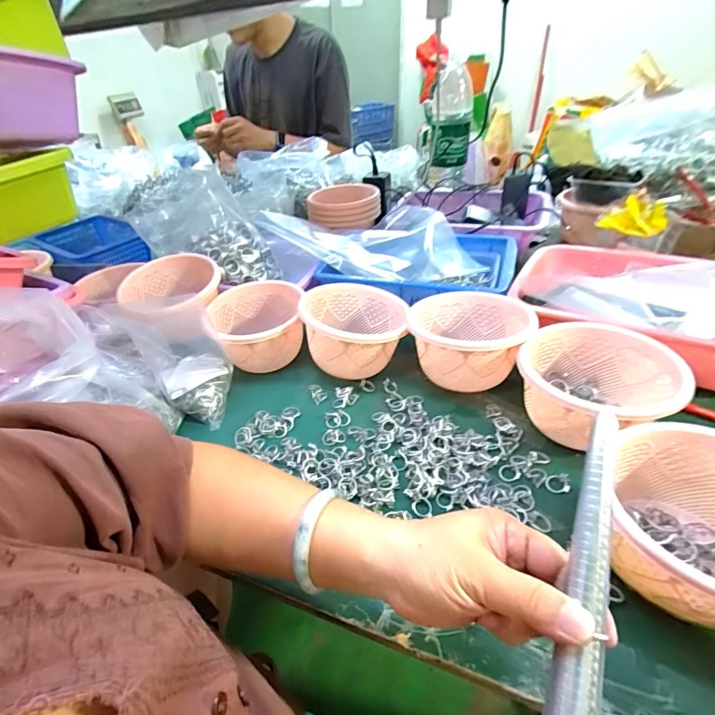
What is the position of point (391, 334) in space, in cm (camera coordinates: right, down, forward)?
(3.9, -2.7, 50.2)

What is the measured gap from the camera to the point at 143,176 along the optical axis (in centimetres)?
134.0

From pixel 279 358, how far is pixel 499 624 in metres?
0.43

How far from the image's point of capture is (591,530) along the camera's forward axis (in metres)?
0.21

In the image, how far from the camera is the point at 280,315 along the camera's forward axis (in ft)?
2.10

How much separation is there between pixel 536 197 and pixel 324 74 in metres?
0.77

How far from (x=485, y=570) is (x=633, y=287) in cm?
54.1

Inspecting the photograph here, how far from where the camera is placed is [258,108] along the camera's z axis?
4.288 ft

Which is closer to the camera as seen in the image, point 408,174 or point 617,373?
point 617,373

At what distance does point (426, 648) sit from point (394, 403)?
0.27 m

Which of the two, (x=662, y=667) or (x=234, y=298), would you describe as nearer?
(x=662, y=667)

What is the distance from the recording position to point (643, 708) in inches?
10.63

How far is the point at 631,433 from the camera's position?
35.3 cm

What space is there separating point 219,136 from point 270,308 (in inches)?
32.91

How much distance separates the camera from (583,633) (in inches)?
7.19

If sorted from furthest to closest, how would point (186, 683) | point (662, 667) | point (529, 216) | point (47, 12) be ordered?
point (529, 216) → point (47, 12) → point (662, 667) → point (186, 683)

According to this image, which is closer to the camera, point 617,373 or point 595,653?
point 595,653

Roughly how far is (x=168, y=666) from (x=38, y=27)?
59.7 cm

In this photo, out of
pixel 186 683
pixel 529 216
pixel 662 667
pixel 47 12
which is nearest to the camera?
pixel 186 683

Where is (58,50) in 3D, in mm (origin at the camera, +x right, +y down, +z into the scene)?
(-328, -333, 437)

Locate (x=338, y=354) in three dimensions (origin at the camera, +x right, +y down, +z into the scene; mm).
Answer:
(-26, -2, 512)

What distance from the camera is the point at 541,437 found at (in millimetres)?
467

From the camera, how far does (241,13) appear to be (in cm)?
78.1
